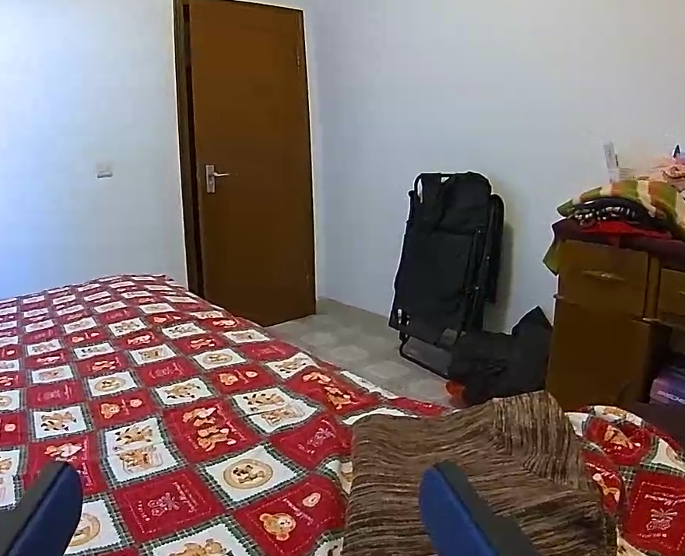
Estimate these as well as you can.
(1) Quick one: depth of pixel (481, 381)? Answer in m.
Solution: about 1.733m
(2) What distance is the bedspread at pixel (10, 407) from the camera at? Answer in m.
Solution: about 0.579m
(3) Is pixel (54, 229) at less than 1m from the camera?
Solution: no
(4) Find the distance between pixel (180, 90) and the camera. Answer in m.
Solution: about 2.483m
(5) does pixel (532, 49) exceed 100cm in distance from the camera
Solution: yes
